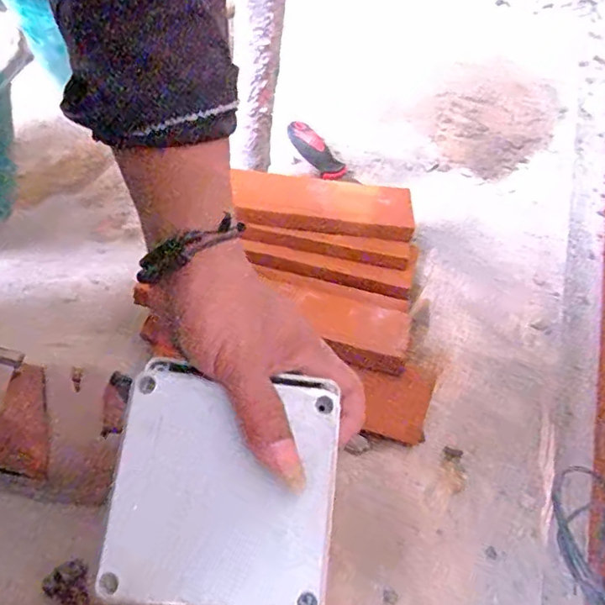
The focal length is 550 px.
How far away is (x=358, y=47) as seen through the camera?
154.2 cm

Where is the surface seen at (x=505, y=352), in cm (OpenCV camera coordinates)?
(19.5, 4.8, 53.2)

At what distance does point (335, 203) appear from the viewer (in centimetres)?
54.1

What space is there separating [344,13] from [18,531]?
4.804ft

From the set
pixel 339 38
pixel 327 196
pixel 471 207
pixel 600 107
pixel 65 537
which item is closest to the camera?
pixel 65 537

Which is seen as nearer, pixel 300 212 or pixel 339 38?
pixel 300 212

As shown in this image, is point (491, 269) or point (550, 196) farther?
point (550, 196)

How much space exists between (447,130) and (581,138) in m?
0.208

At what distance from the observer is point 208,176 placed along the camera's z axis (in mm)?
287

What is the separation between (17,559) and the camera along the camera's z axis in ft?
1.266

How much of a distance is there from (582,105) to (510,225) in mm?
379

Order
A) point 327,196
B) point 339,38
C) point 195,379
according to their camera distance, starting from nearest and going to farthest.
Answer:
1. point 195,379
2. point 327,196
3. point 339,38

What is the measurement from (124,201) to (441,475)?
441 mm

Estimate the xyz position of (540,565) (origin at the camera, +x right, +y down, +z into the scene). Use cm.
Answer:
(17.3, 19.1, 40.1)

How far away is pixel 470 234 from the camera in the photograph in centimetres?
63.4

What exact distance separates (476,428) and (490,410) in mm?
25

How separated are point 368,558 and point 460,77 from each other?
2.622ft

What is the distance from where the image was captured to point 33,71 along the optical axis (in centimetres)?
72.5

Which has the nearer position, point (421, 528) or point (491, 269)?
point (421, 528)

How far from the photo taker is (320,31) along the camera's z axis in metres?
1.501

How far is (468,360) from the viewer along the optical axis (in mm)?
518

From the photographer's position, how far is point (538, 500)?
431 mm

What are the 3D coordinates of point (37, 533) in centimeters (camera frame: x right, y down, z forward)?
(-18.9, 16.5, 39.4)
